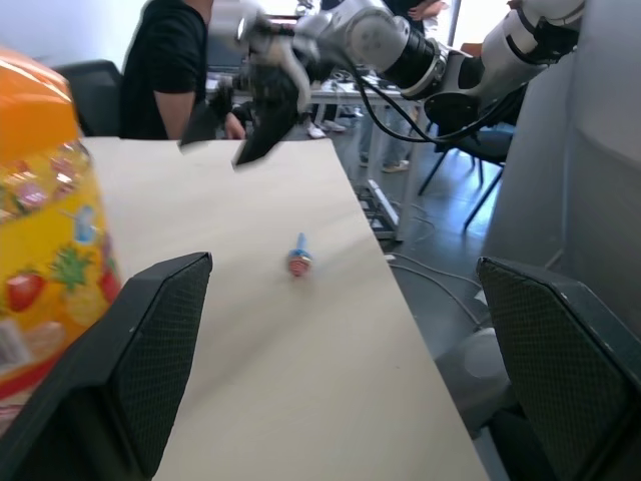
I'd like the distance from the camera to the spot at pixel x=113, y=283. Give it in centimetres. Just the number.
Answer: 23.2
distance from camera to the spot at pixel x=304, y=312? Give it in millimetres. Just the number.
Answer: 370
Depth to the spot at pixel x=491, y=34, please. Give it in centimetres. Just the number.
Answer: 38.8
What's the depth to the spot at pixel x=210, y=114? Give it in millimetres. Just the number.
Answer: 388
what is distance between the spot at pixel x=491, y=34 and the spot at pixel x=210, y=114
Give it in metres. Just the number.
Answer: 0.287
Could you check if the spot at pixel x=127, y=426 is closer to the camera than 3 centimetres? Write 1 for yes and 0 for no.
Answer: 0
